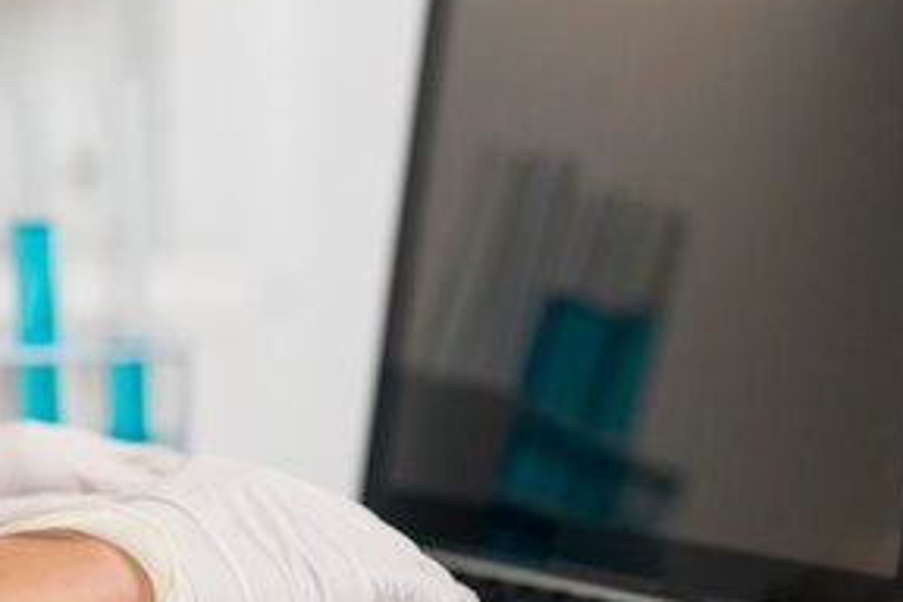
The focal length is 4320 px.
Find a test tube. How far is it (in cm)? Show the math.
Position in the image: (126, 261)
Edge pixels: (126, 89), (130, 440)
Size in pixels = √((130 - 126)² + (440 - 89)²) = 351 px
Physical size ≈ 17.0 cm
Distance = focal length · physical size / size in pixels = 4320 · 17.0 / 351 = 209.2 cm
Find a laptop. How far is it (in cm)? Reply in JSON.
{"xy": [660, 330], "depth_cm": 166.1}
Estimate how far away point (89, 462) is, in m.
1.53
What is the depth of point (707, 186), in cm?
164.5
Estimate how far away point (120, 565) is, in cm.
139.2
